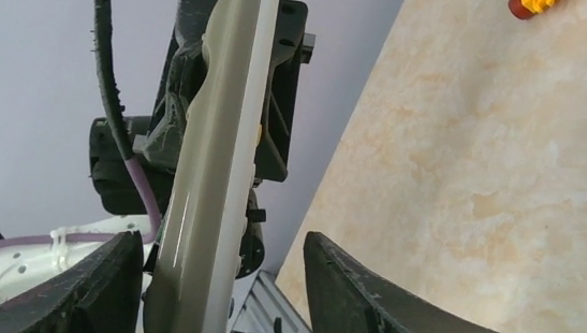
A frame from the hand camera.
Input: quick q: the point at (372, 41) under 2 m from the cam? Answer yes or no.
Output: Yes.
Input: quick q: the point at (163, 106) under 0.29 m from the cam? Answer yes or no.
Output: Yes.
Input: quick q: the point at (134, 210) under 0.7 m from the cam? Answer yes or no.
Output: Yes.
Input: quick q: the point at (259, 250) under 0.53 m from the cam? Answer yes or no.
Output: Yes.
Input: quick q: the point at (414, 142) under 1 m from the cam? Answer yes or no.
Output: Yes.
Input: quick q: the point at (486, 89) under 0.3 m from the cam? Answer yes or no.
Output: No.
